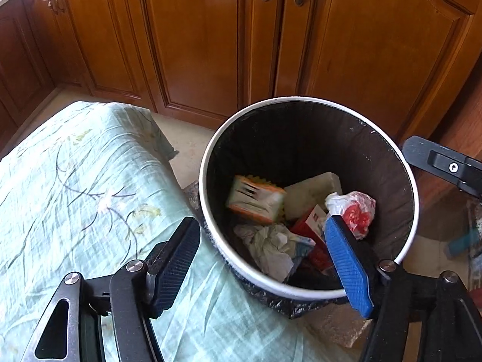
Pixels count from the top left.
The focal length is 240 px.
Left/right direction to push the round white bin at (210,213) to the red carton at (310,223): right.
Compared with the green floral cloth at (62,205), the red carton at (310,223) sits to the right in the photo.
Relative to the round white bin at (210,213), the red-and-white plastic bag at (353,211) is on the right in the image.
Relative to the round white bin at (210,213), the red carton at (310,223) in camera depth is farther.
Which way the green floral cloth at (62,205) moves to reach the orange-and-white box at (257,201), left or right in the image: right.
